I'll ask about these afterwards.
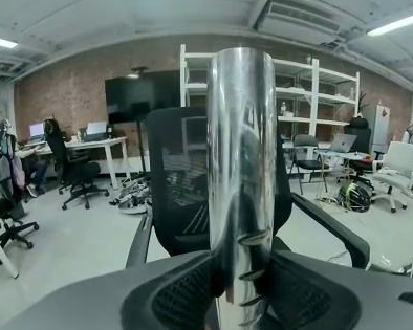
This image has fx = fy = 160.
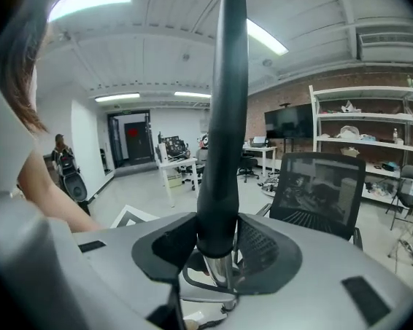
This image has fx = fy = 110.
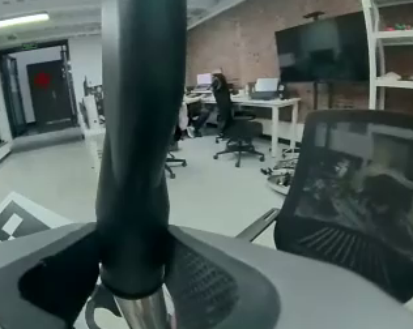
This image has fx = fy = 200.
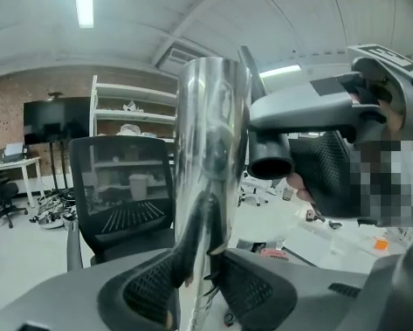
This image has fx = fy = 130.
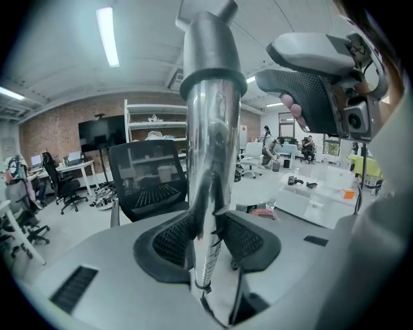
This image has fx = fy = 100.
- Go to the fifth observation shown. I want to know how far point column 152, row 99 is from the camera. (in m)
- 2.47m
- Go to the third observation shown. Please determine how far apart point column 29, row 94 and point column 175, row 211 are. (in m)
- 5.01m
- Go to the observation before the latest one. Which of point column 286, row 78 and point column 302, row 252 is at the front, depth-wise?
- point column 302, row 252
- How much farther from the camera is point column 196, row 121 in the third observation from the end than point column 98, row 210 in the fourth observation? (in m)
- 3.67m
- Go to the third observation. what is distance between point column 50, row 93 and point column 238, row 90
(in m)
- 4.63m
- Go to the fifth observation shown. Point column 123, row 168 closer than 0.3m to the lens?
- no
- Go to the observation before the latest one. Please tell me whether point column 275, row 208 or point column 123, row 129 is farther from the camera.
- point column 275, row 208
